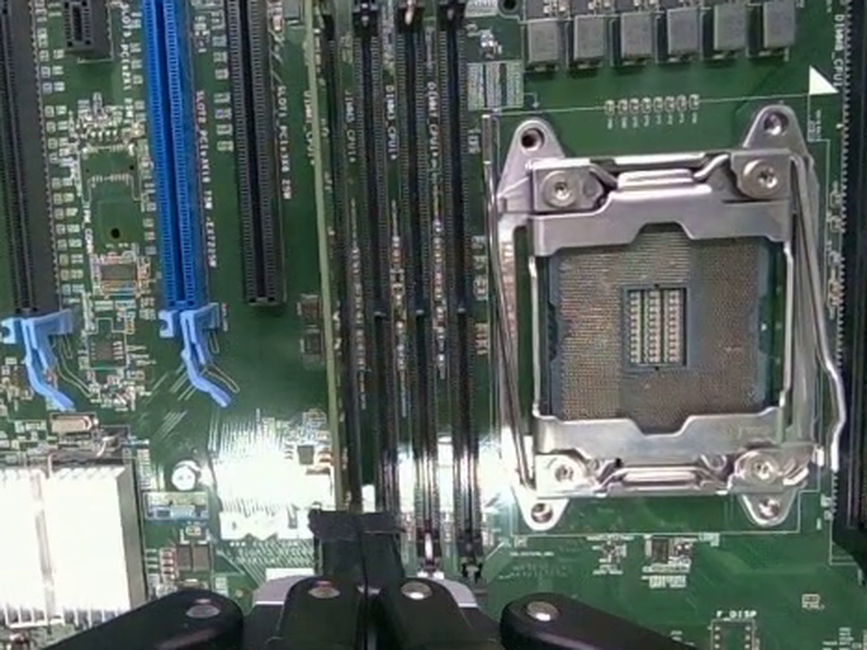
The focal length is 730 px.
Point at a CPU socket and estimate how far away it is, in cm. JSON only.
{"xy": [663, 344], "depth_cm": 17.9}
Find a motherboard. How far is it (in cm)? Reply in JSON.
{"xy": [242, 195], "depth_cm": 18.4}
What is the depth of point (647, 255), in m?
0.18
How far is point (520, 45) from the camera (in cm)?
17.6
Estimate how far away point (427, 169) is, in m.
0.18
